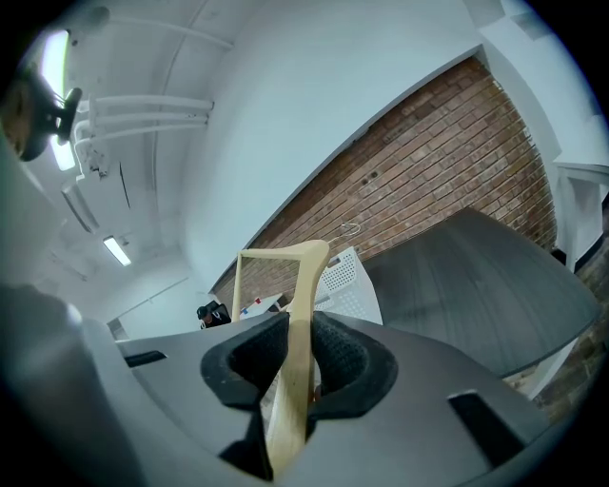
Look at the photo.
Between the surface at column 192, row 304 and the surface at column 204, row 147, what's the distance?
[1] 379.1 cm
[2] 793.8 cm
[3] 548.6 cm
Answer: 1
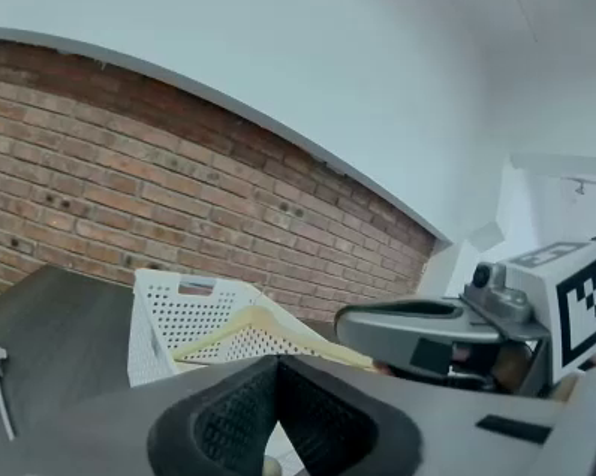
Between the surface at column 270, row 66 and the basket near column 169, row 312, what's the distance?
[1] 38.7 cm
[2] 74.1 cm
Answer: 2
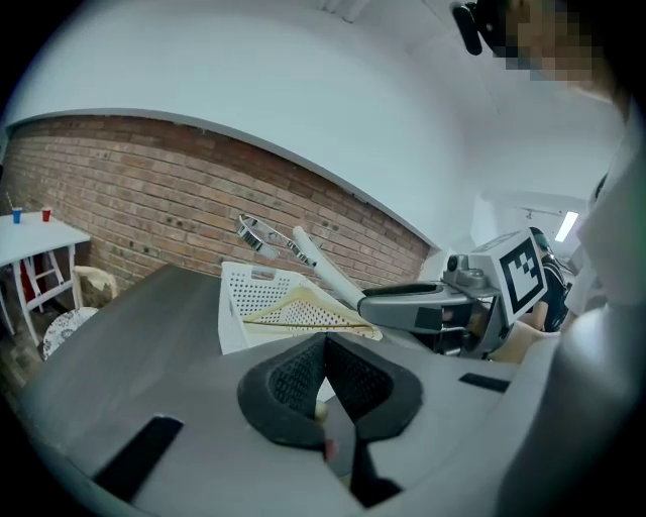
Between the surface at column 257, row 259 and the surface at column 398, row 158, what's the distance?
[1] 102.5 cm
[2] 161.8 cm
Answer: 1
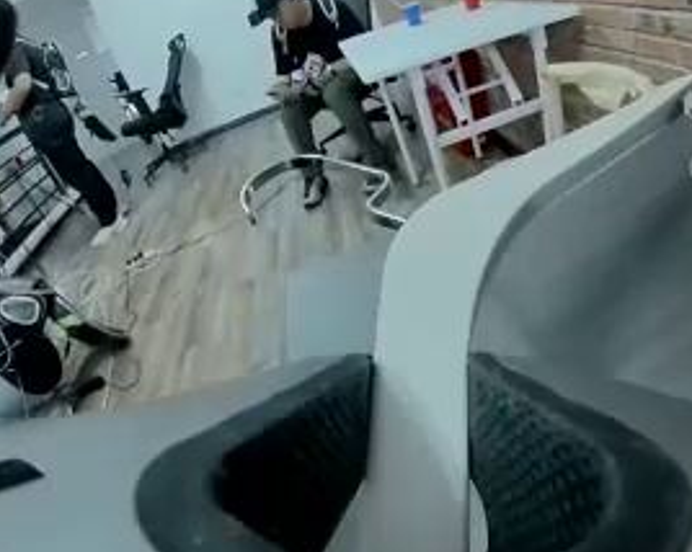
Between the surface at column 344, row 305 and the surface at column 78, row 50, what's the distance?
[1] 459.5 cm
[2] 803.1 cm
Answer: 1
